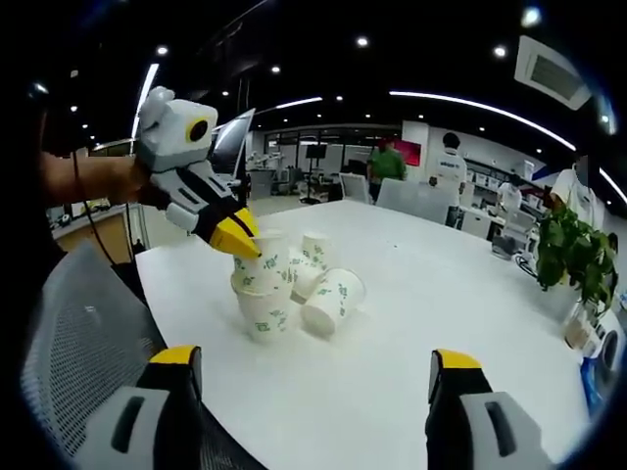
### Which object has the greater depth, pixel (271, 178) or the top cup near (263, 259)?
pixel (271, 178)

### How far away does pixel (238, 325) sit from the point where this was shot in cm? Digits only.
27.0

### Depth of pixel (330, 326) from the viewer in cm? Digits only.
24.9

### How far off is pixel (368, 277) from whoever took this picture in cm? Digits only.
42.8

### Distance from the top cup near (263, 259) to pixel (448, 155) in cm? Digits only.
251.4

